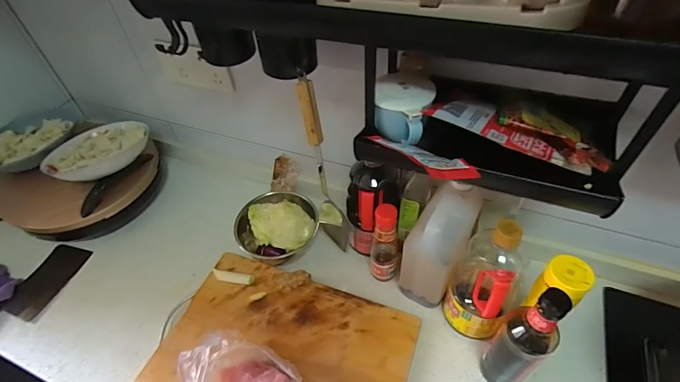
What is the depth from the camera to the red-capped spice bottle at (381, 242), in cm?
64.4
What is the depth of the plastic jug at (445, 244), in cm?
63.0
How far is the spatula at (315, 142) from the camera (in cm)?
56.9
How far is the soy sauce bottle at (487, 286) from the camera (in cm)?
56.8
